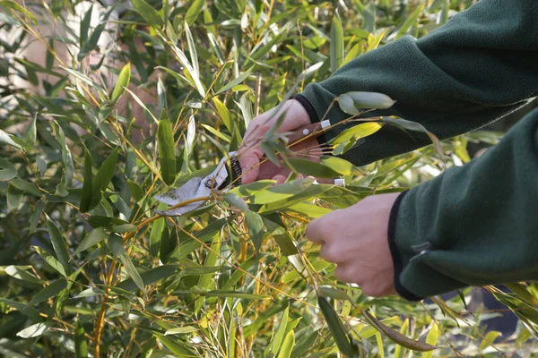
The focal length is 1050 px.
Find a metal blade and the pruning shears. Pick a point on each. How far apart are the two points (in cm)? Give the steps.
Metal blade: at (193, 191), depth ≈ 107.8 cm
Pruning shears: at (223, 175), depth ≈ 109.3 cm
Difference across the image ≈ 3.5 cm
Depth difference = 109.3 - 107.8 = 1.5 cm
Straight-line distance = √(difference across the image² + depth difference²) = √(3.5² + 1.5²) = 3.8 cm
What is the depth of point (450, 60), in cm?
114.3
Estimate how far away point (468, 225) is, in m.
0.905
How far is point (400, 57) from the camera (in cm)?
115.0
